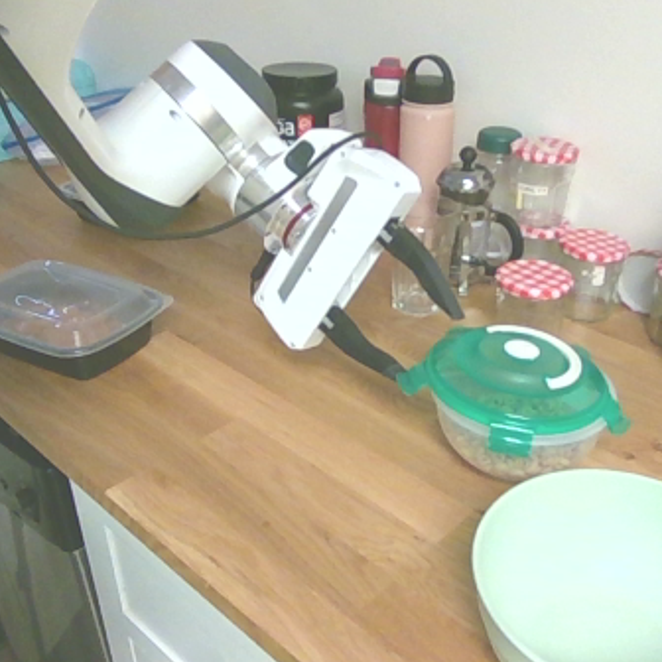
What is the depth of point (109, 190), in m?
0.603
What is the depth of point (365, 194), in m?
0.650
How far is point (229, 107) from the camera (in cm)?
62.4
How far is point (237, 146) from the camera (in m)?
0.655
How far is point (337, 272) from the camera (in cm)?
68.1
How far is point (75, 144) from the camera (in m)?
0.556
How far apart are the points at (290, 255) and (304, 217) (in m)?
0.044
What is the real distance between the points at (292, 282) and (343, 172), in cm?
11.7
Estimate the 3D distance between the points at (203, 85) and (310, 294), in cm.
20.0
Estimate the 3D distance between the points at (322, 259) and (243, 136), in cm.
12.4
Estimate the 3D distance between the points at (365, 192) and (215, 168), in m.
0.129
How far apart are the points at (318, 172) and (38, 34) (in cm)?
25.1
